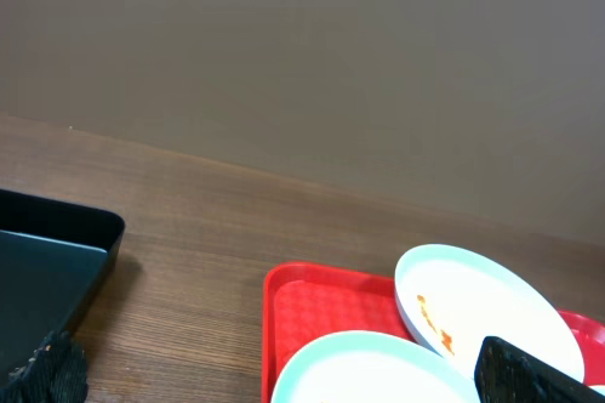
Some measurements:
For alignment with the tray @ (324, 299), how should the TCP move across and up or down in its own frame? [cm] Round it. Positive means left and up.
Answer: (-4, -17)
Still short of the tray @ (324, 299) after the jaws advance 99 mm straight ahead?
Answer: yes
